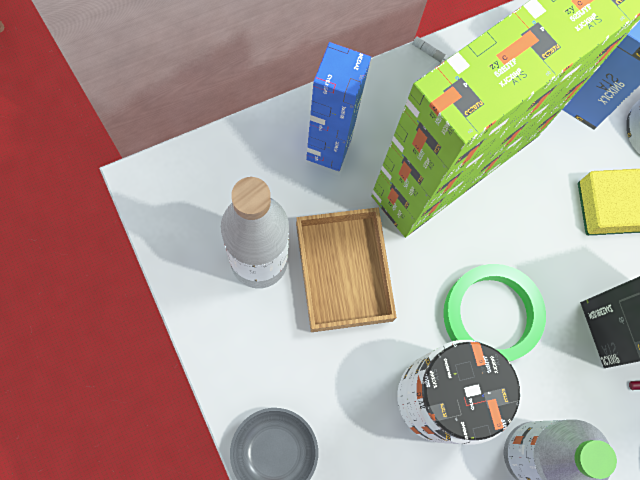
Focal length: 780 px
**Compare the depth of the battery at <429, 50> and the bottle at <559, 451>; which is closer to the camera?**
The bottle.

**Does the box at <493, 101> lie beyond 1.4 meters of the camera? Return a boolean.**
False

**Give me the range from the camera to the jar at <459, 393>. Measure in m.**
About 0.657 meters.

**How much distance separates the camera from the spot at pixel <514, 432>? Measure in m.**
About 0.774 meters.

**depth from camera for the spot at pixel <245, 76>
Measure in m.**
About 1.565 meters.

